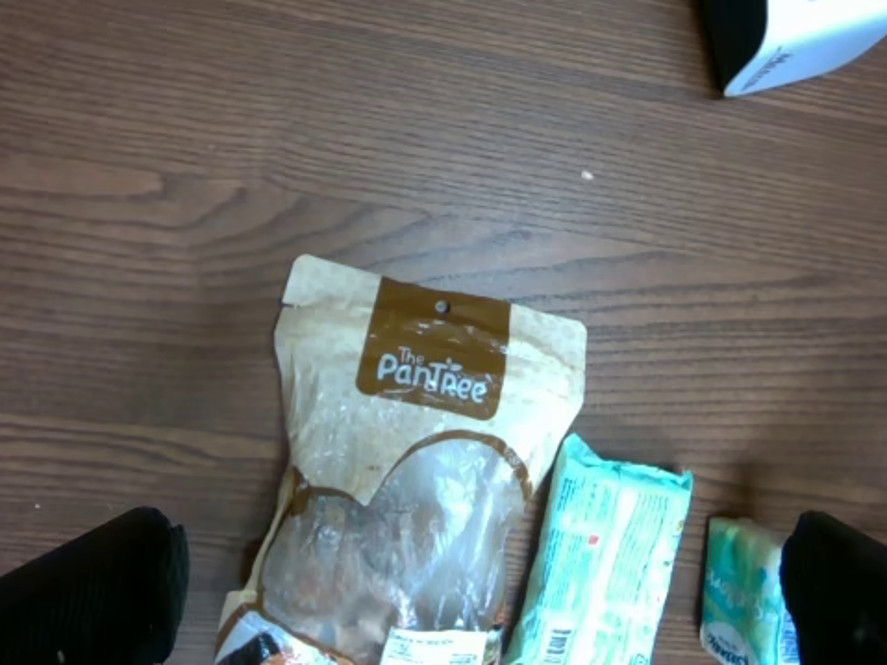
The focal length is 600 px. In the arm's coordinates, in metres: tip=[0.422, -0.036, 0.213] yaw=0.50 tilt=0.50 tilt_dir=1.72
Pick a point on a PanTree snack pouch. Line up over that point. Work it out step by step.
PanTree snack pouch: at (436, 376)
Where the gripper would land: (388, 409)
Gap right in the picture ≈ 0.023 m
Gap up in the picture ≈ 0.015 m
Picture right, in the arm's axes = (cos(yaw), sin(yaw)) = (cos(0.50), sin(0.50)) = (0.878, 0.479)
Picture up, in the arm's axes = (-sin(yaw), cos(yaw)) = (-0.479, 0.878)
Move = gap right × picture right + gap up × picture up = 0.023 × (0.878, 0.479) + 0.015 × (-0.479, 0.878) = (0.013, 0.024) m
Target = tip + move = (0.422, -0.036) + (0.013, 0.024) = (0.435, -0.012) m
Length of the move = √(0.013² + 0.024²) = 0.027 m
Lined up already (within 0.02 m)? 0.027 ≥ 0.02, so no
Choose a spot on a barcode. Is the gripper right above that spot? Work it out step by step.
Barcode: at (560, 636)
Where the gripper would land: (388, 409)
Gap right in the picture ≈ 0.089 m
Gap up in the picture ≈ -0.117 m
Picture right, in the arm's axes = (cos(yaw), sin(yaw)) = (cos(0.50), sin(0.50)) = (0.878, 0.479)
Picture up, in the arm's axes = (-sin(yaw), cos(yaw)) = (-0.479, 0.878)
Move = gap right × picture right + gap up × picture up = 0.089 × (0.878, 0.479) + (-0.117) × (-0.479, 0.878) = (0.134, -0.060) m
Target = tip + move = (0.422, -0.036) + (0.134, -0.060) = (0.556, -0.096) m
Length of the move = √(0.134² + (-0.060)²) = 0.147 m
Lined up (within 0.02 m)? 0.147 ≥ 0.02, so no
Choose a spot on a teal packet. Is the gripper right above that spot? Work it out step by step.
Teal packet: at (617, 510)
Where the gripper would land: (388, 409)
Gap right in the picture ≈ 0.116 m
Gap up in the picture ≈ -0.053 m
Picture right, in the arm's axes = (cos(yaw), sin(yaw)) = (cos(0.50), sin(0.50)) = (0.878, 0.479)
Picture up, in the arm's axes = (-sin(yaw), cos(yaw)) = (-0.479, 0.878)
Move = gap right × picture right + gap up × picture up = 0.116 × (0.878, 0.479) + (-0.053) × (-0.479, 0.878) = (0.127, 0.009) m
Target = tip + move = (0.422, -0.036) + (0.127, 0.009) = (0.549, -0.027) m
Length of the move = √(0.127² + 0.009²) = 0.127 m
Lined up (within 0.02 m)? 0.127 ≥ 0.02, so no
